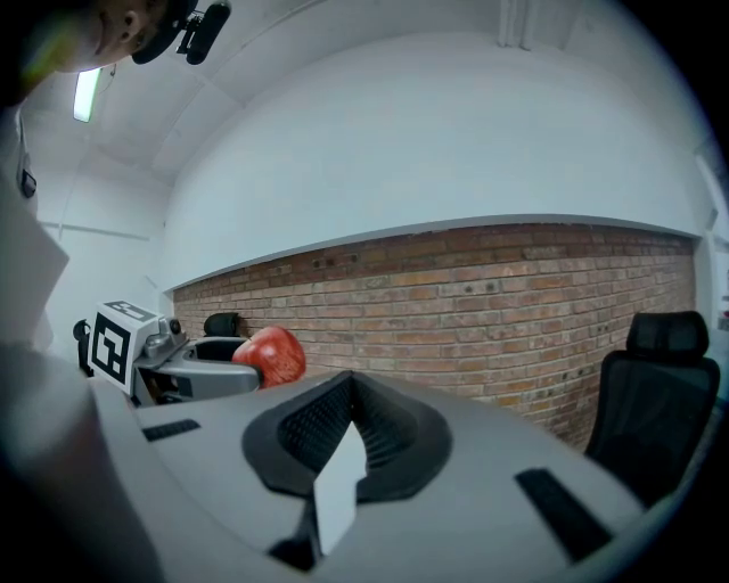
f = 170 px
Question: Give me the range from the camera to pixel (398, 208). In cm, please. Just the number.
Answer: 52.9

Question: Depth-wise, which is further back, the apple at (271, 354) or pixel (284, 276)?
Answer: pixel (284, 276)

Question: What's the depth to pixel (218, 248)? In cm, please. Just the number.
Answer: 87.2

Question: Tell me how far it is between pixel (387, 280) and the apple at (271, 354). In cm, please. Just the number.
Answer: 57.8

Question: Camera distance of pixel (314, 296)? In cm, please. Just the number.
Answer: 79.5

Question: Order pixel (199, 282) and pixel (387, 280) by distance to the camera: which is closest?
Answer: pixel (387, 280)

